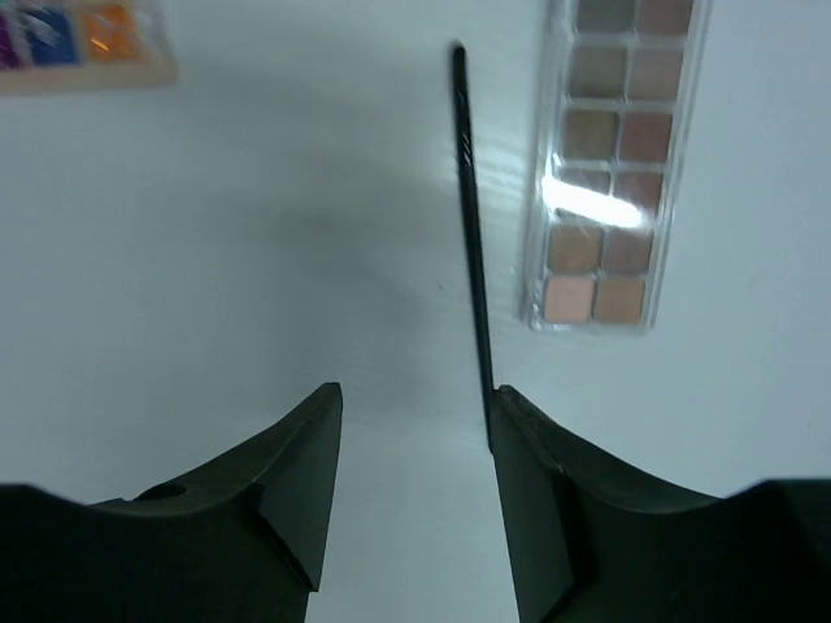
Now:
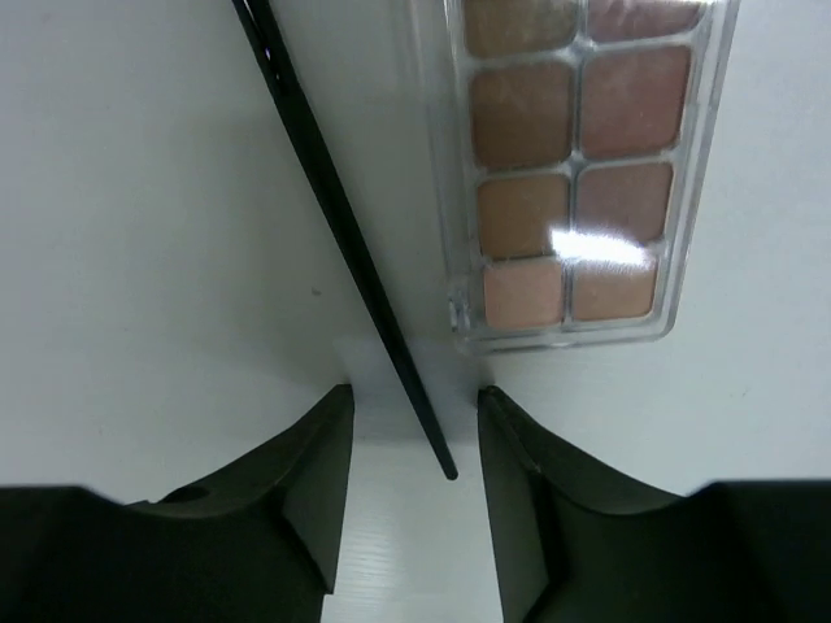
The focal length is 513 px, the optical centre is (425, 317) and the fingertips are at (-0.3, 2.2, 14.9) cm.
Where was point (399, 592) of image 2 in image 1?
[407, 588]
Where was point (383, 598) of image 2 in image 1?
[390, 595]
